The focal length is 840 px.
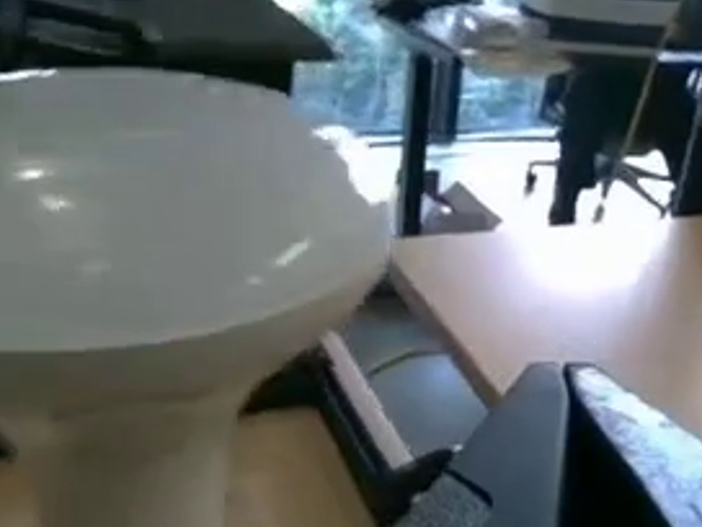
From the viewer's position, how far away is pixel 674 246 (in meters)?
0.947

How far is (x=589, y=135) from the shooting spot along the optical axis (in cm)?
231.6

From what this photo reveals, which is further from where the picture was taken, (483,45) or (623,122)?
(623,122)

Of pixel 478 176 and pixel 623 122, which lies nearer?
pixel 623 122

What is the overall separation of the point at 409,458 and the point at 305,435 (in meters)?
0.085

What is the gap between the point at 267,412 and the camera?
608 mm

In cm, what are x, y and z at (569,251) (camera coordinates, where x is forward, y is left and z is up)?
(91.8, -24.5, 1.3)

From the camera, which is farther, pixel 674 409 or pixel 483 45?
pixel 483 45

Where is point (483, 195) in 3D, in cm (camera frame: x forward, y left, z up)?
(284.5, -46.0, 23.4)

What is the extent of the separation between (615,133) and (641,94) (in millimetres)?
188

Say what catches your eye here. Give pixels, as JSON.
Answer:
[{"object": "globe", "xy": [60, 231]}]

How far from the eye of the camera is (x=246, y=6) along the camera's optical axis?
981 mm

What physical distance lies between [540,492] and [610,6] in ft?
6.754

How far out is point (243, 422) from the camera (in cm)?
59.9

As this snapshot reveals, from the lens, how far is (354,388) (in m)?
0.612

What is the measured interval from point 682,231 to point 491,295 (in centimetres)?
33.2

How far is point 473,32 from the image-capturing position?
197.1cm

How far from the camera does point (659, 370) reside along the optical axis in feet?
2.284
